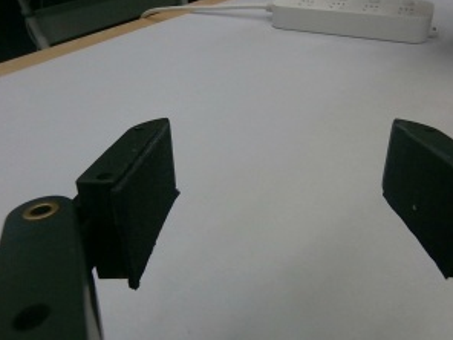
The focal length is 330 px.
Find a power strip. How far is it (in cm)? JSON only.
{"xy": [372, 17], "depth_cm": 40.6}
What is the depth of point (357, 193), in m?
0.234
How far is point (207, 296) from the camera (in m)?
0.182
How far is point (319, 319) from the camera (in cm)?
17.1
